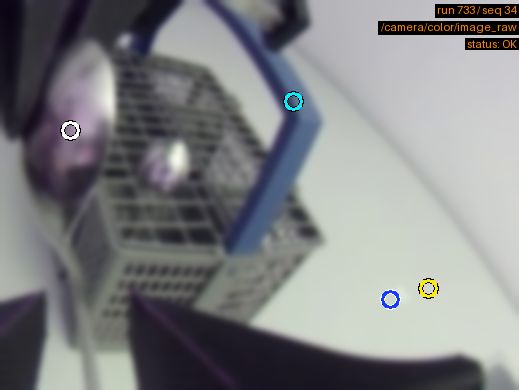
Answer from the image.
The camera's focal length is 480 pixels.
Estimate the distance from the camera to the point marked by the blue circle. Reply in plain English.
51.7 cm from the camera.
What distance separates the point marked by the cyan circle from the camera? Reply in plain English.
It's about 22.3 cm away.
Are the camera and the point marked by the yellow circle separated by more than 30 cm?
Yep
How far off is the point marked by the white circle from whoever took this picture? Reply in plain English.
Estimated at 8.2 cm.
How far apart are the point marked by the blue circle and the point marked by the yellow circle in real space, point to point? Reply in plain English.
They're about 8.5 cm apart.
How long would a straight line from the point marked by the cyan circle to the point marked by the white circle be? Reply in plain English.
About 15.3 cm.
